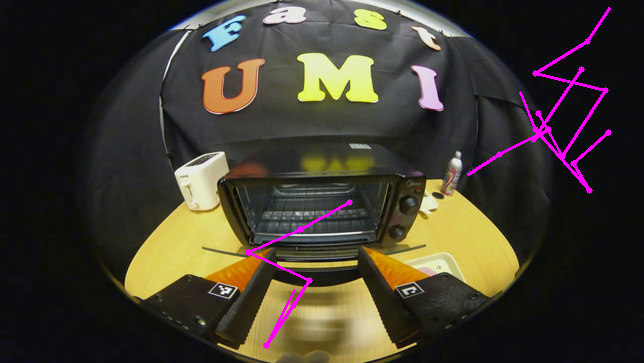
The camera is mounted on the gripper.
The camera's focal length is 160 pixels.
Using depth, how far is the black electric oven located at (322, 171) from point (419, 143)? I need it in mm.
629
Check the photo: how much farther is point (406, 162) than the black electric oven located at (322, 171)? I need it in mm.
35
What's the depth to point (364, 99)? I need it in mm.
528
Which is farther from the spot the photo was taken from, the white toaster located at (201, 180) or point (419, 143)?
point (419, 143)
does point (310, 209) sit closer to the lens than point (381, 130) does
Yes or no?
Yes.
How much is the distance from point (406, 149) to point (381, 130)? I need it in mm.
153
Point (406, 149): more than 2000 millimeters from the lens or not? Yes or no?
No.
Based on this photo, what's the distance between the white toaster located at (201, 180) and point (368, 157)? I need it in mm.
427
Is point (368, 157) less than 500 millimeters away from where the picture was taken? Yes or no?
Yes.
